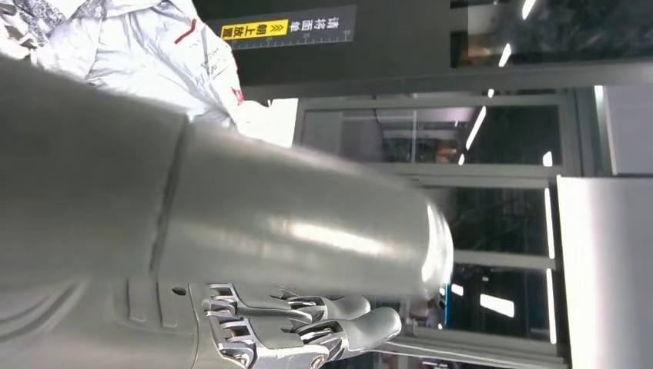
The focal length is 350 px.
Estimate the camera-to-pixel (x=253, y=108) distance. Approximately 61.6 cm.
